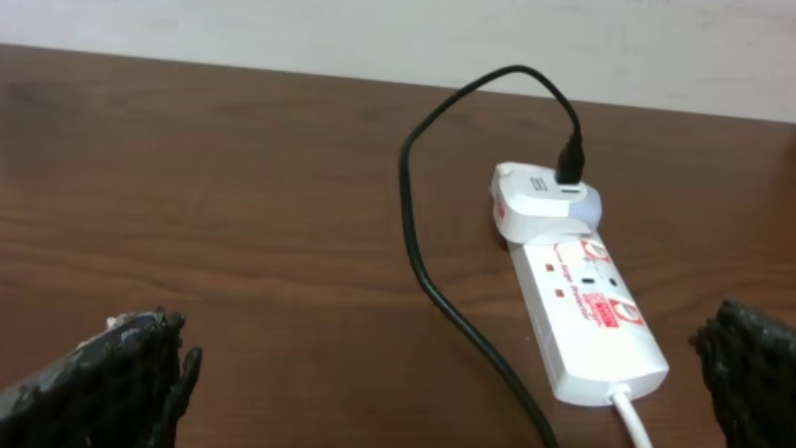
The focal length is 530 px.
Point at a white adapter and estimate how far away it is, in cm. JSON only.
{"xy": [604, 359], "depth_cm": 27.1}
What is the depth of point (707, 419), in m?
0.277
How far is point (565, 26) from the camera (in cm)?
59.2
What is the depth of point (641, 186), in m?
0.477
